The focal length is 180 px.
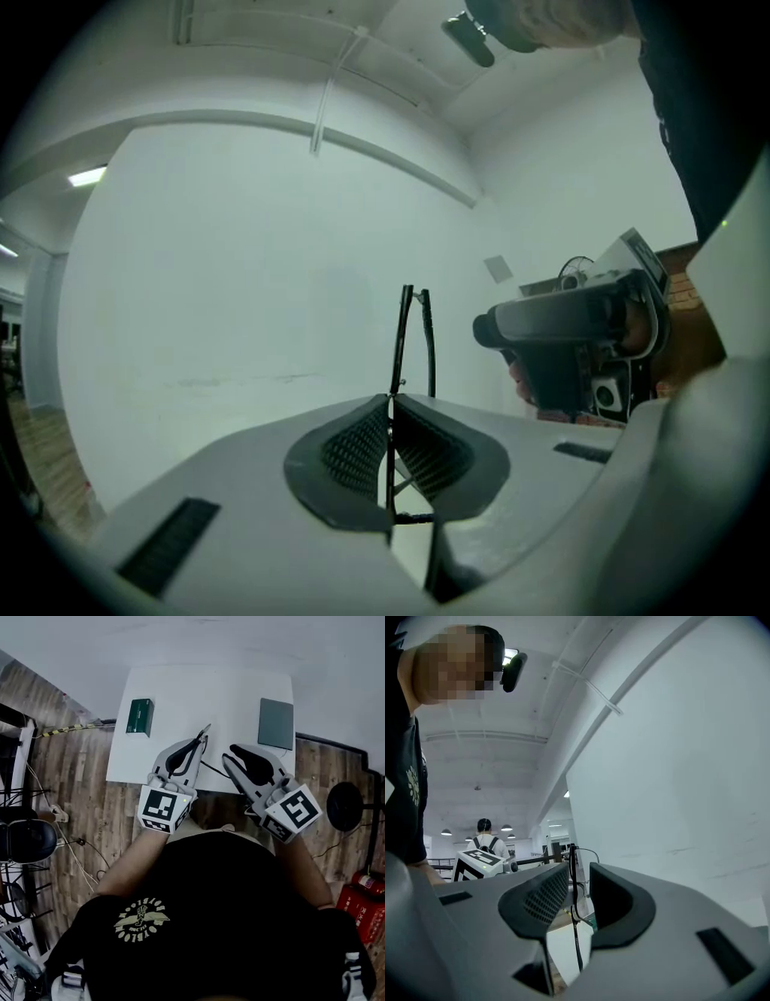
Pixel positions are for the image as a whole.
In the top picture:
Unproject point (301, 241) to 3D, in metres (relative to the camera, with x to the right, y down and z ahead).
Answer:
(-0.308, -0.235, 0.606)

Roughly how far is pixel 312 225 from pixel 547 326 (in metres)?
0.739

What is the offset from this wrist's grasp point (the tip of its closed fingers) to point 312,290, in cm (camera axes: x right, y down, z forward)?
(-26.5, -10.6, 49.6)

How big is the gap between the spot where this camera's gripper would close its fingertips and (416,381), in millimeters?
729

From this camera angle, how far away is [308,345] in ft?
1.879

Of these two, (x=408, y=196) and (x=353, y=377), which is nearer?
(x=353, y=377)

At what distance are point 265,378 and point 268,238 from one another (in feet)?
1.527

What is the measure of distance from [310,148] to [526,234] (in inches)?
58.50

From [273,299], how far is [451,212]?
120.4cm

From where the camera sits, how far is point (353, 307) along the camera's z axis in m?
0.678

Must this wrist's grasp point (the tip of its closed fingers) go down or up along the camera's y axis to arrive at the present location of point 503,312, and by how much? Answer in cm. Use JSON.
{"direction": "up", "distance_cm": 4.9}

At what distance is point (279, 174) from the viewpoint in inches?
22.88

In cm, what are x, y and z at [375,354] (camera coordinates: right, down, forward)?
(-3.9, 19.1, 69.4)

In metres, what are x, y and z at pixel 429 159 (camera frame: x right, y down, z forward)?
(0.296, -1.009, 1.035)

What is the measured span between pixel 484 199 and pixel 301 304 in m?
1.630

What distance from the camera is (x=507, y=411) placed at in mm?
1102

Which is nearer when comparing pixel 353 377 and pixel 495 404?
pixel 353 377

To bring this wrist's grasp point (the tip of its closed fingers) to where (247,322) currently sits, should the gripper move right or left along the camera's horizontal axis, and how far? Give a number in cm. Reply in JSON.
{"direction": "left", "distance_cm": 43.8}

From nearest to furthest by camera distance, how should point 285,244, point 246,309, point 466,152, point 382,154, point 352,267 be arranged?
point 246,309 < point 285,244 < point 352,267 < point 382,154 < point 466,152

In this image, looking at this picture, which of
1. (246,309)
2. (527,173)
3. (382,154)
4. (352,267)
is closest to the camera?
(246,309)

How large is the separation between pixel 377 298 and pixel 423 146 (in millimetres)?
1200

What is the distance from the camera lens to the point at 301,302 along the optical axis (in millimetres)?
581

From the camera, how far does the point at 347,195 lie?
28.86 inches

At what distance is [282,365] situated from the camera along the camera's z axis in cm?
51.8

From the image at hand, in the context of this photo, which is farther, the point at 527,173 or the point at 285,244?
the point at 527,173

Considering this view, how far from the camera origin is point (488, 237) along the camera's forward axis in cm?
126.8

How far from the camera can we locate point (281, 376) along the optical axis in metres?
0.512
